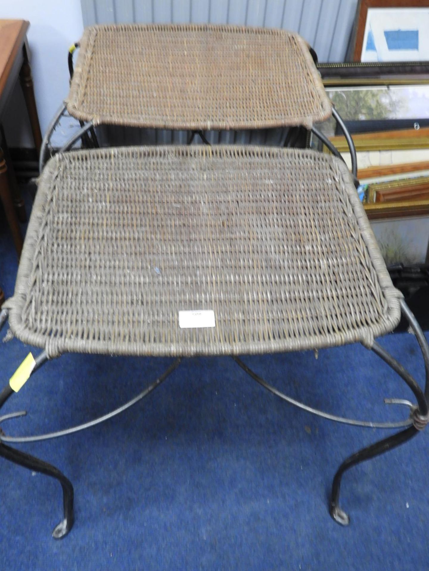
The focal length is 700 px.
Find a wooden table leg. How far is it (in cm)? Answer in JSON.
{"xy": [31, 100], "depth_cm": 147.4}
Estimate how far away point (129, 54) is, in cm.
115.7
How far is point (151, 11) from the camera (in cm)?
130.4
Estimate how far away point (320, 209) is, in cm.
100.9
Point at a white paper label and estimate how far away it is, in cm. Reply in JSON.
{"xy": [197, 318], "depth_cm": 89.2}
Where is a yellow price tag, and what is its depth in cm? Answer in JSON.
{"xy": [22, 373], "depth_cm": 85.3}
